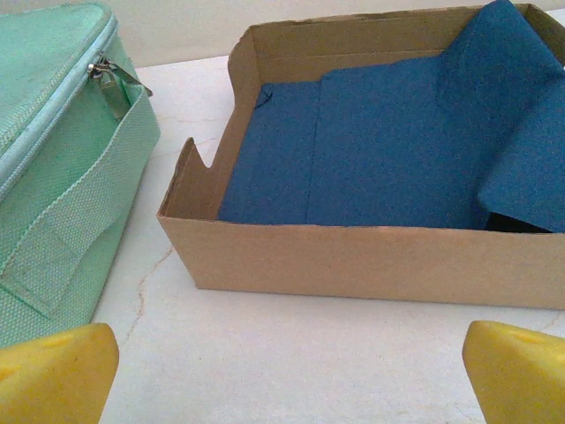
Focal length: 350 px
The cardboard box at (353, 256) is positioned to the gripper's right.
The remaining forward travel before the fingers are even with the mint pouch at (53, 177) is 7.5 centimetres.
To be in line with the mint pouch at (53, 177), the fingertips should slide 10.5 centimetres to the left.
